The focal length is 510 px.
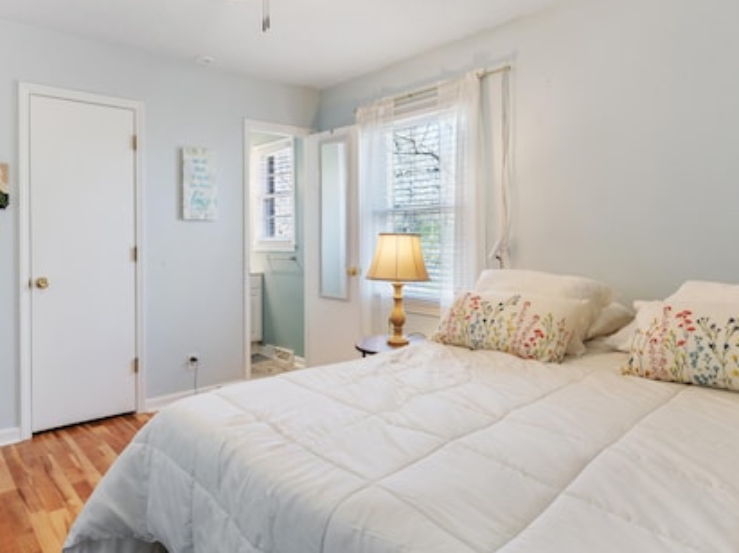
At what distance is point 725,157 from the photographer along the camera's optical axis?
7.47 ft

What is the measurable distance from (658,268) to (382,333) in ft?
5.70

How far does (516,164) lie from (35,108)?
2804mm

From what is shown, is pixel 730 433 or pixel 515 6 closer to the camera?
pixel 730 433

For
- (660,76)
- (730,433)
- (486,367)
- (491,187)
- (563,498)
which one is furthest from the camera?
(491,187)

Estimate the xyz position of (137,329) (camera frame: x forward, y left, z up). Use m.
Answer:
(3.25, 1.54, -0.35)

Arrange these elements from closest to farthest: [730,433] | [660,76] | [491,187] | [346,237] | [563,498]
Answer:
[563,498] → [730,433] → [660,76] → [491,187] → [346,237]

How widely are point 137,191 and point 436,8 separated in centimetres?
213

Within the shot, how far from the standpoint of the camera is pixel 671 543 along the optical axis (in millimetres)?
874

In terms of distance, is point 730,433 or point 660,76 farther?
point 660,76

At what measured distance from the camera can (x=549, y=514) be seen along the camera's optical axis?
3.09 feet

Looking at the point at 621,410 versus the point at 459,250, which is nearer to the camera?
the point at 621,410

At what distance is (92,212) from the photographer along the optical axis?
302 cm

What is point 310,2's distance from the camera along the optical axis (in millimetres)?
2579

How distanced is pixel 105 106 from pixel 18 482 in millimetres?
2170

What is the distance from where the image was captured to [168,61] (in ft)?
10.7

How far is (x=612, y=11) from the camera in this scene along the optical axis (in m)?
2.54

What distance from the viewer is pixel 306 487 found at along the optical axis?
104cm

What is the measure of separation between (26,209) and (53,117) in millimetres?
573

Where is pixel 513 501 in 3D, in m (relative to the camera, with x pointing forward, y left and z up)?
(0.98, -0.26, -0.41)

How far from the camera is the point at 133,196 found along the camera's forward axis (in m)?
3.18

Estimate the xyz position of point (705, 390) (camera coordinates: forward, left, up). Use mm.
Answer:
(1735, -1049, -354)

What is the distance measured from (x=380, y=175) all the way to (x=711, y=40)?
193cm
